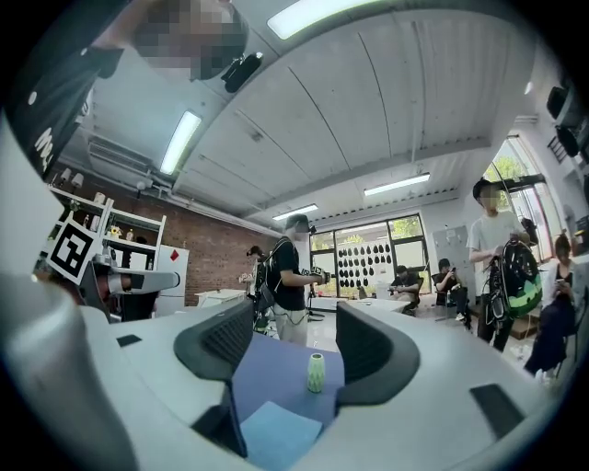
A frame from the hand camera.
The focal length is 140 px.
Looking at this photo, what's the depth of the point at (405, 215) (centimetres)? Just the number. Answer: 344.1
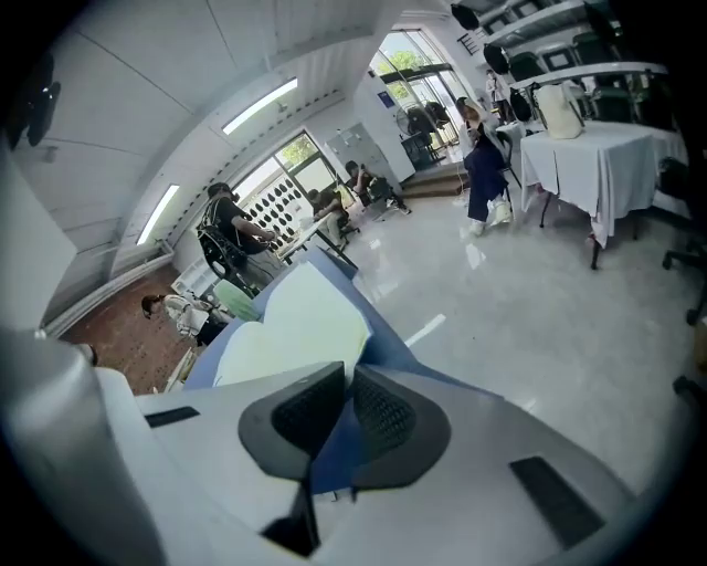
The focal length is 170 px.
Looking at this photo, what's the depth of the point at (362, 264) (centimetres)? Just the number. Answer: 232.1
